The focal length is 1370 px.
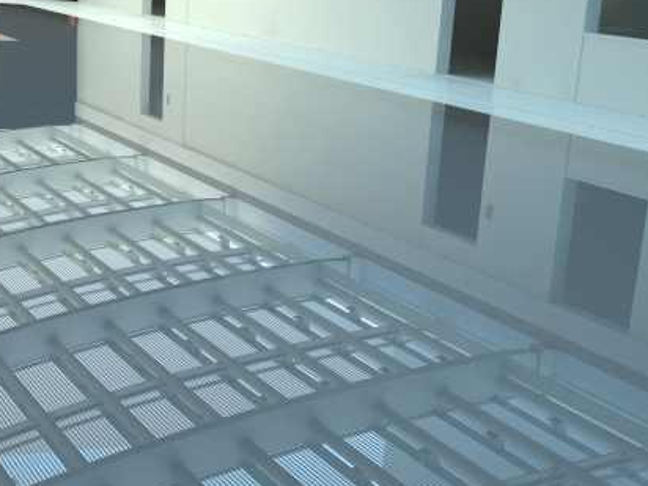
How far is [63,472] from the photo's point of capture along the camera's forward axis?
4023 millimetres

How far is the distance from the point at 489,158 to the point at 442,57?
32.9 feet

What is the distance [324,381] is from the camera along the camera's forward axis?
16.9ft

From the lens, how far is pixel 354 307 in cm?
639

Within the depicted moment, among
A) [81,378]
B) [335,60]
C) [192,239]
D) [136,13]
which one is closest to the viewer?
[81,378]

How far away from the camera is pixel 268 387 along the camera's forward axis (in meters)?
5.03

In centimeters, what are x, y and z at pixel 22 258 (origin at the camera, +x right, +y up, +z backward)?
(-149, -9, -690)

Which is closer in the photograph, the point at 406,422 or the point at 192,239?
the point at 406,422

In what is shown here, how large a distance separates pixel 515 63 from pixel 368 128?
664 centimetres

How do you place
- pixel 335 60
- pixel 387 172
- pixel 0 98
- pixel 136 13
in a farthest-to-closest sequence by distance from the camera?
pixel 136 13 → pixel 335 60 → pixel 0 98 → pixel 387 172

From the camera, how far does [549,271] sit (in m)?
7.59

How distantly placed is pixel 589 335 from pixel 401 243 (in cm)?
208

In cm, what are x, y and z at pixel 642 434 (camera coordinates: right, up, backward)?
(113, -67, -478)

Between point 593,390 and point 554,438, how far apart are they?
675mm

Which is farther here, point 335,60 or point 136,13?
point 136,13

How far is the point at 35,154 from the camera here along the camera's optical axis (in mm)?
10486

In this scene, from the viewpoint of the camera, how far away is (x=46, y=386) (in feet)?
15.9

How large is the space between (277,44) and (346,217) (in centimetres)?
1850

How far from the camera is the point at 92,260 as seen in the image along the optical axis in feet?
22.9

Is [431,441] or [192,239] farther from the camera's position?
[192,239]

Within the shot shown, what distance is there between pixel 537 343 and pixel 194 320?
1488 mm

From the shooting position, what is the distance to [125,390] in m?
4.87

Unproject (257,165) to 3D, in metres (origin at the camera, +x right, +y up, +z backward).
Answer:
(-0.51, 0.57, -10.81)
